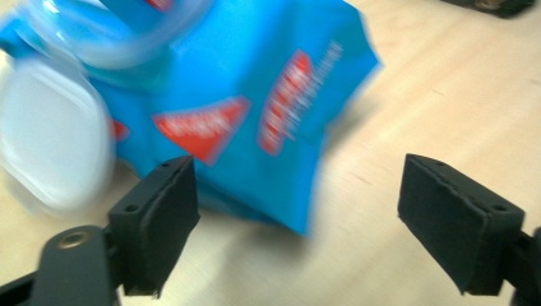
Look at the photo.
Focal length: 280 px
point-to-point distance the blurred pack near (x=255, y=115)–the spot at pixel (x=19, y=268) (cm) ... 14.1
point-to-point distance the spot at pixel (x=274, y=87)–the spot at pixel (x=86, y=103) (cm) ... 8.8
point-to-point distance the spot at pixel (x=123, y=259)–the spot at pixel (x=300, y=103) (cm) ... 9.5
